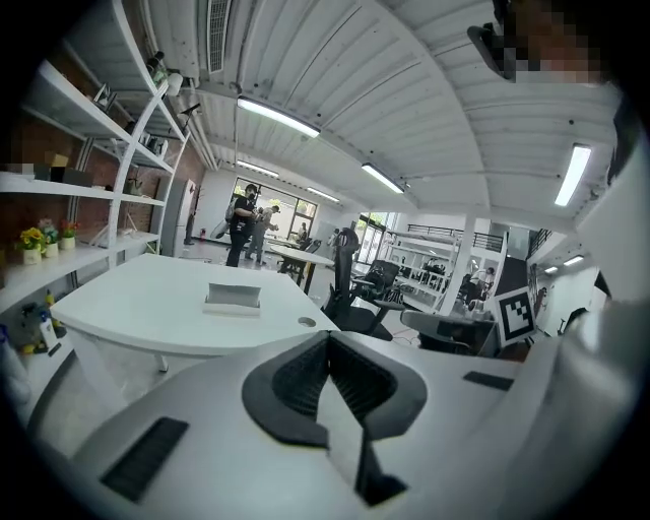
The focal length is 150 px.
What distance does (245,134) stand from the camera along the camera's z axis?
2.66 meters

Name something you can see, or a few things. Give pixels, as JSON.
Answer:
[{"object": "glasses case", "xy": [232, 298]}]

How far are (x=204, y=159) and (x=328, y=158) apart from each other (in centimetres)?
374.1

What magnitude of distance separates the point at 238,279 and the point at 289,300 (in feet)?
0.87

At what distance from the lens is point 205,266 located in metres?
0.65

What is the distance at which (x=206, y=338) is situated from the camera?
26.4cm

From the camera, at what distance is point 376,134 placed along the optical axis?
202.6cm

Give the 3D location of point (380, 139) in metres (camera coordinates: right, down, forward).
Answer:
(0.904, -1.999, 2.116)

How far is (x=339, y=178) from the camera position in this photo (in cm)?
404.5

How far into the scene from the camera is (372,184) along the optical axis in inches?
150.55

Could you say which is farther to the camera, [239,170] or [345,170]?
[239,170]

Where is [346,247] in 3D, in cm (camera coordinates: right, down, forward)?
(13.4, -7.3, 100.4)

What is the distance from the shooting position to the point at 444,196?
3119mm

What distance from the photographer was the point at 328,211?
5174mm

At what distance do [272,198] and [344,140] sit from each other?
341.0 cm

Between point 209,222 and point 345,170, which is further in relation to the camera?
point 209,222

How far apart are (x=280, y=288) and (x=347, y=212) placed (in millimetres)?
5068

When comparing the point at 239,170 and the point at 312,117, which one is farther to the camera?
the point at 239,170
